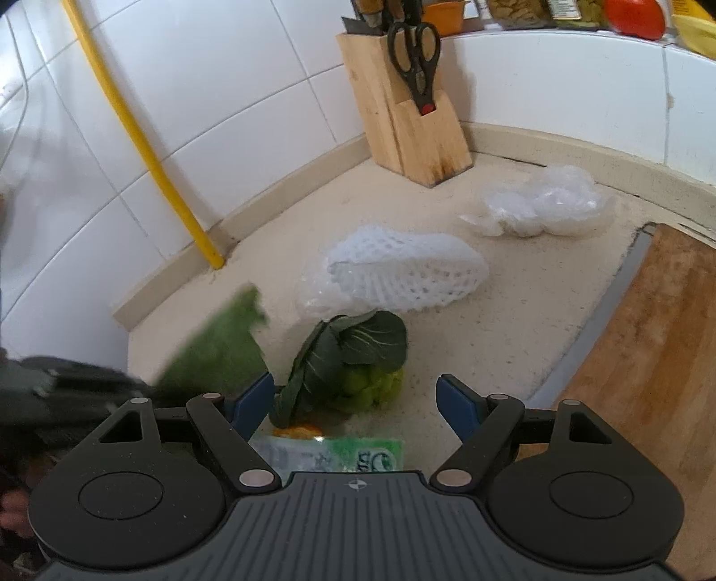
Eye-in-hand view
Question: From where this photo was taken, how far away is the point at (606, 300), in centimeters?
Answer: 19.4

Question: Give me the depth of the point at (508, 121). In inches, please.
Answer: 14.2

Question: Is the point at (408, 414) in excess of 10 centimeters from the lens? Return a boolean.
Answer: true

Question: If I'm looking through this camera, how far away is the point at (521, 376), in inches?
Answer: 7.4

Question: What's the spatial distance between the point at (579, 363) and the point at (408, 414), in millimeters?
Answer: 112

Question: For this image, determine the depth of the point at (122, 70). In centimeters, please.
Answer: 28.0

